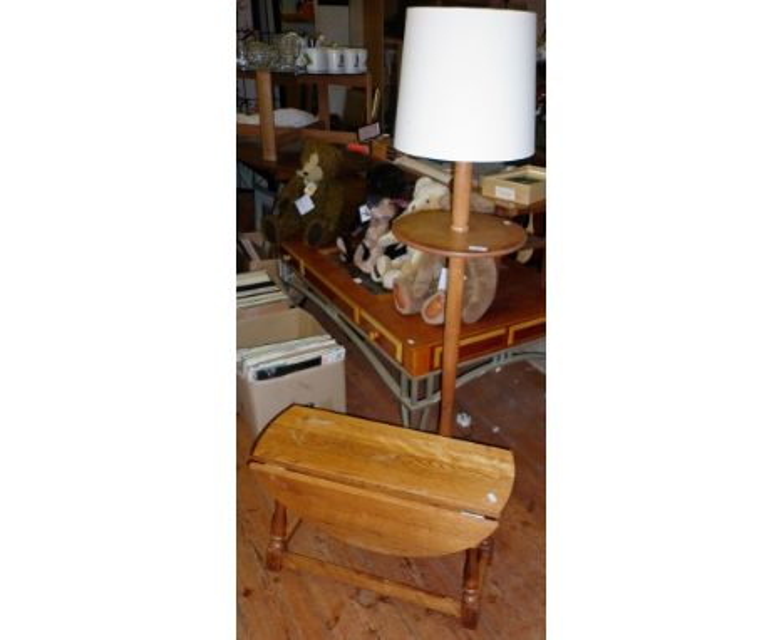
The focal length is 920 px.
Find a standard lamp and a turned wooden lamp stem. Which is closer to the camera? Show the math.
Standard lamp: at (464, 131), depth: about 280.3 cm
Turned wooden lamp stem: at (456, 294), depth: about 320.1 cm
Comparison: 280.3 < 320.1
Closer: standard lamp
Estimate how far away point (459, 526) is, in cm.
294.7
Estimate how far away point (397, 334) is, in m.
3.724
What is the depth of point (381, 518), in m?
3.027
